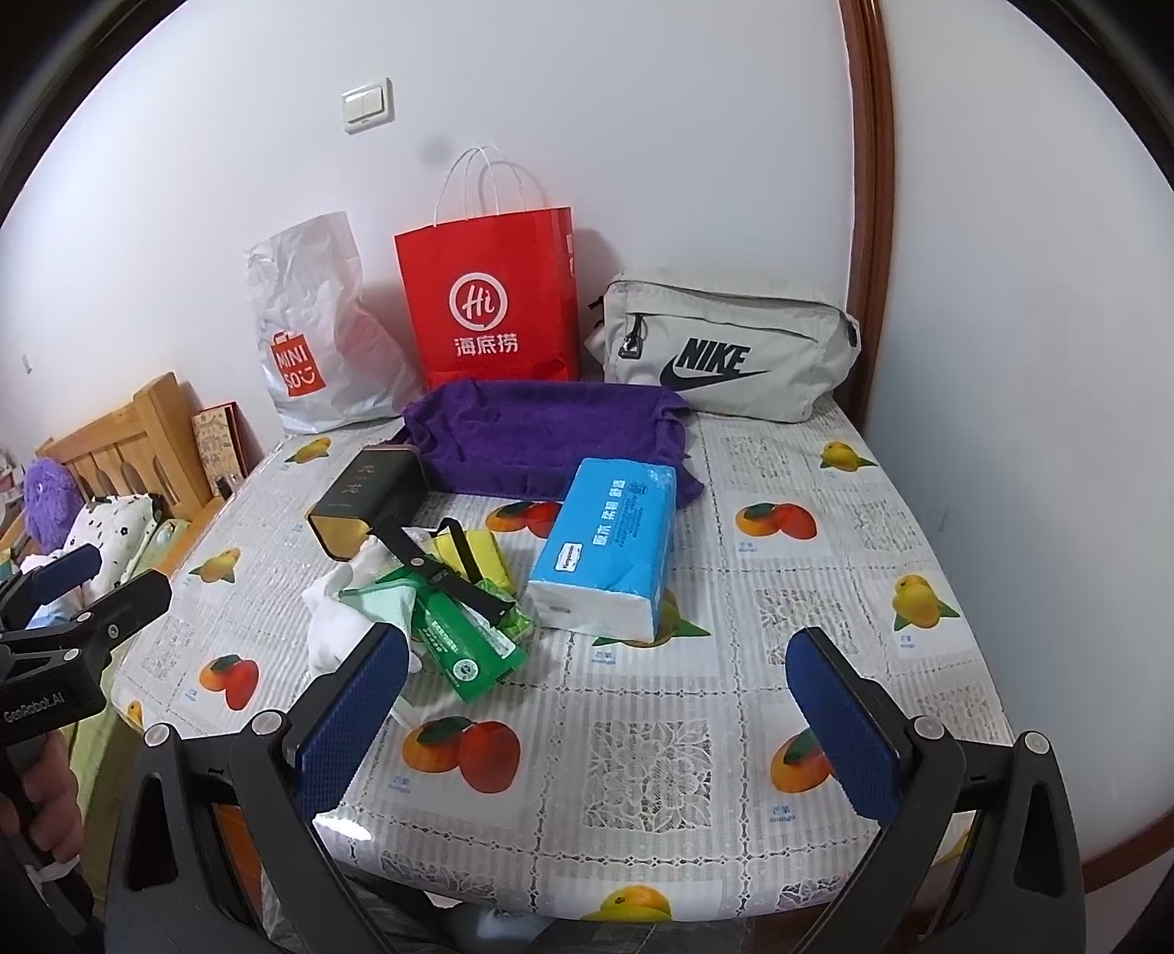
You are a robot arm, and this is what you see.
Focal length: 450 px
Is a small cleared corner of the counter enough for the blue tissue pack if it's enough for the grey Nike bag at 739,343? Answer: yes
After setting the jaws for the blue tissue pack and then reaching for the grey Nike bag at 739,343, is the jaw gap too narrow or too wide? Answer: too narrow
